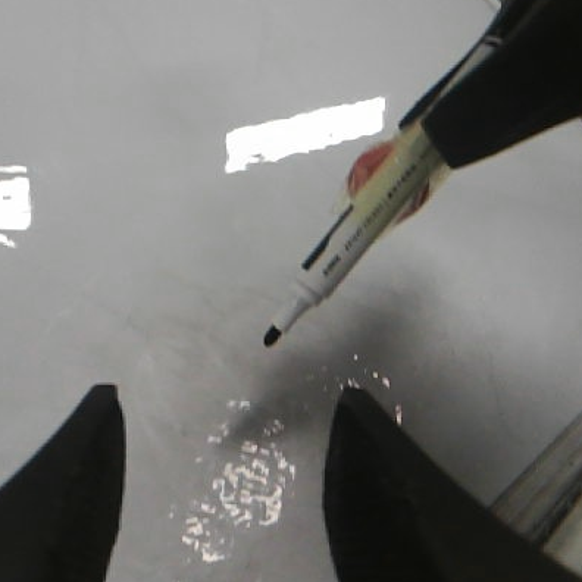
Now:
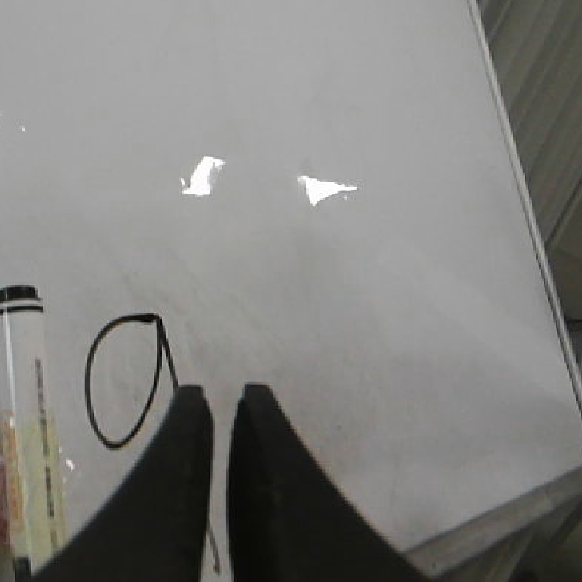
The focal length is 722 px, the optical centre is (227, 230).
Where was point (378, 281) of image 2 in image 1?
hidden
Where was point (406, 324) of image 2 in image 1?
[449, 232]
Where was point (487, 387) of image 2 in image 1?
[563, 257]
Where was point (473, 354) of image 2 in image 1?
[536, 231]
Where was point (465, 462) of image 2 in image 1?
[567, 342]
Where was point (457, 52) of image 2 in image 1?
out of view
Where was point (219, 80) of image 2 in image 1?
[154, 80]
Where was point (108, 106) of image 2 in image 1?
[45, 160]
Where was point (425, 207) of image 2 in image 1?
hidden
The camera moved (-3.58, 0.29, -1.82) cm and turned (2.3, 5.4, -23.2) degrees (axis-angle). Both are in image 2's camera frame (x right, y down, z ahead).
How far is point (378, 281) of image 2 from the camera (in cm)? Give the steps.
Match in image 1: hidden, so can't triangulate
Depth by eye ≈ 44.7 cm
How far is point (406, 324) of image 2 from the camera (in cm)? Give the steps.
Match in image 1: (449, 232)
Lens distortion: small
Without the rotation = (449, 232) rotated by (-2.3, -5.4, 23.2) degrees = (355, 332)
Parallax in x = 355 - 406 = -51 px
Pixels from centre = 355 - 227 = 128 px
Depth = (focal length × move right - pixels from centre × move ahead) / parallax = (722 × (-3.58) - 128 × (-1.82)) / (-51) = (-2584.76 - (-232.96)) / (-51) = -2351.8 / (-51) = 46.1 cm
